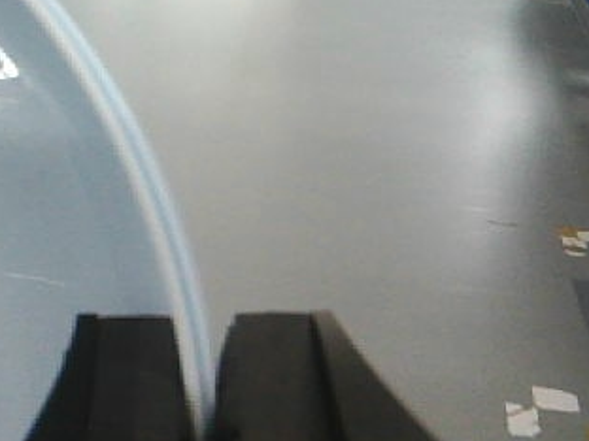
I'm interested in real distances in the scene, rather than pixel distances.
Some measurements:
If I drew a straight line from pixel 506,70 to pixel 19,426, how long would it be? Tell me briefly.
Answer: 9.1 feet or so.
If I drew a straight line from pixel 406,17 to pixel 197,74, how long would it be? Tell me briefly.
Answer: 2.8 feet or so.
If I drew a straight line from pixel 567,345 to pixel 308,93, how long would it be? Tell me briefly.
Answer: 3.8 feet or so.
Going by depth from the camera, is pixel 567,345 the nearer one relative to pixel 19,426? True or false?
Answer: false
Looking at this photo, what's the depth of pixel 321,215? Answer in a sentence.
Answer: It's about 6.8 feet away.
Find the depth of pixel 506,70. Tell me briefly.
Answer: Roughly 9.1 feet from the viewpoint.
